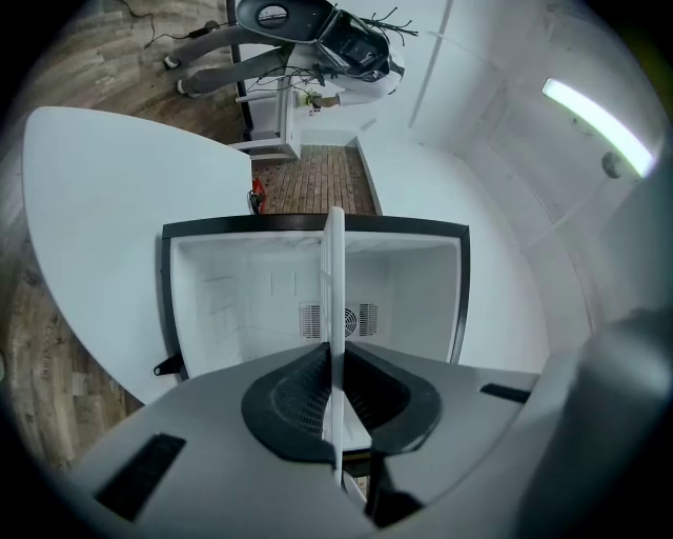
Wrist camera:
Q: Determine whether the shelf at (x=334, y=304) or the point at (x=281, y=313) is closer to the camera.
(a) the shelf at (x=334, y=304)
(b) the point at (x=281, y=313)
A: (a) the shelf at (x=334, y=304)
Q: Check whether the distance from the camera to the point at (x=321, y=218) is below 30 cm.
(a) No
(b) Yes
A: (b) Yes
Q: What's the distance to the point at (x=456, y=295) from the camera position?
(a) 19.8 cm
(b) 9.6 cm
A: (a) 19.8 cm
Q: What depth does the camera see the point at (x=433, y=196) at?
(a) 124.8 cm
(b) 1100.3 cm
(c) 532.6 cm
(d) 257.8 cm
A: (a) 124.8 cm
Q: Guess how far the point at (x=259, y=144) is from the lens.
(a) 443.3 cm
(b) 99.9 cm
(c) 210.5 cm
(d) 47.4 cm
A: (b) 99.9 cm
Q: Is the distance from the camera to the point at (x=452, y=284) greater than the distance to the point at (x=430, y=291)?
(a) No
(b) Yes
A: (a) No
